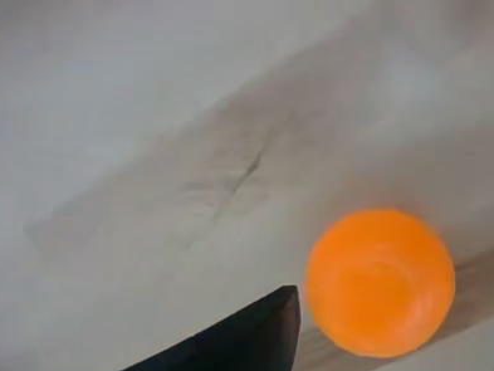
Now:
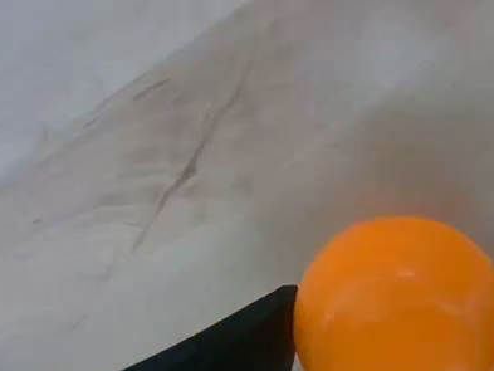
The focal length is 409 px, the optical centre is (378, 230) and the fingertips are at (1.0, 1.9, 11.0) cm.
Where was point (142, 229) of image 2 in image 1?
[218, 209]
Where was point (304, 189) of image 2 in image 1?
[335, 184]
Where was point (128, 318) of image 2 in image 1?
[202, 278]
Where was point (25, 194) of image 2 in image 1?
[134, 179]
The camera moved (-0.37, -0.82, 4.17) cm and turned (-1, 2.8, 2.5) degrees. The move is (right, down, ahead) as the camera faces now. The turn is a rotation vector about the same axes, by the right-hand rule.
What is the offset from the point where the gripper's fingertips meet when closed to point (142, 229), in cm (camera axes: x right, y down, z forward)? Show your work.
Same point in image 1: (218, 209)
Lens distortion: small
Corrected for the turn = (218, 209) rotated by (1, -2.8, -2.5) degrees = (193, 209)
Shift in x = 193 - 142 = 51 px
Pixels from centre = 193 - 378 = -185 px
Depth = (focal length * move right - pixels from centre * move ahead) / shift = (409 * (-0.37) - (-185) * 4.17) / 51 = (-151.33 - (-771.45)) / 51 = 620.12 / 51 = 12.2 cm
Right of the camera = (x - centre x) * depth / focal length = (142 - 378) * 12.2 / 409 = -7.0 cm
Down from the camera = (y - centre y) * depth / focal length = (229 - 230) * 12.2 / 409 = 0.0 cm
From the fingertips = (right, down, depth) - fingertips = (-7.0, 0.0, 12.2) - (1.0, 1.9, 11.0) = (-8.0, -1.9, 1.2) cm
Between the fingers? no
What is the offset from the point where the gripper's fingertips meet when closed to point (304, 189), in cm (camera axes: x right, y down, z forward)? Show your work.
Same point in image 1: (335, 184)
Lens distortion: small
Corrected for the turn = (335, 184) rotated by (1, -2.8, -2.5) degrees = (312, 179)
Shift in y = 179 - 189 = -10 px
Pixels from centre = 179 - 230 = -51 px
Depth = (focal length * move down - pixels from centre * move ahead) / shift = (409 * (-0.82) - (-51) * 4.17) / (-10) = (-335.38 - (-212.67)) / (-10) = -122.71 / (-10) = 12.3 cm
Right of the camera = (x - centre x) * depth / focal length = (304 - 378) * 12.3 / 409 = -2.2 cm
Down from the camera = (y - centre y) * depth / focal length = (189 - 230) * 12.3 / 409 = -1.2 cm
From the fingertips = (right, down, depth) - fingertips = (-2.2, -1.2, 12.3) - (1.0, 1.9, 11.0) = (-3.2, -3.1, 1.3) cm
Between the fingers? no
